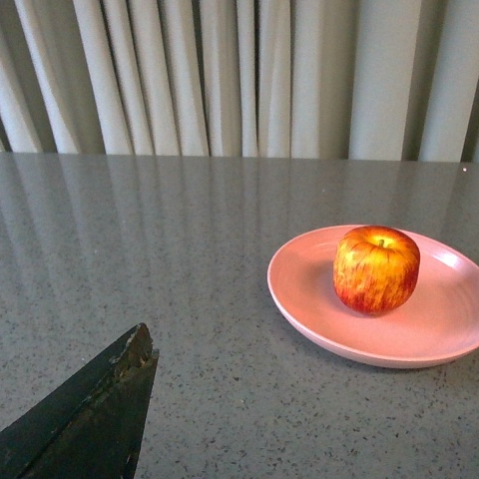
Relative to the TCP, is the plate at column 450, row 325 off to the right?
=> yes
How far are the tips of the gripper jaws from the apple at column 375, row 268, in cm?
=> around 20.8 centimeters
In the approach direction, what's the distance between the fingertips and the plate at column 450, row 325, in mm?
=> around 170 millimeters
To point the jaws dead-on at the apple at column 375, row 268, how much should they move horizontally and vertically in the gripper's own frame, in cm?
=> 6.6 centimeters to the right / 9.5 centimeters down
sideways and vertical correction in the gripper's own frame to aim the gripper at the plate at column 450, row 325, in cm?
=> 13.4 centimeters to the right / 15.0 centimeters down
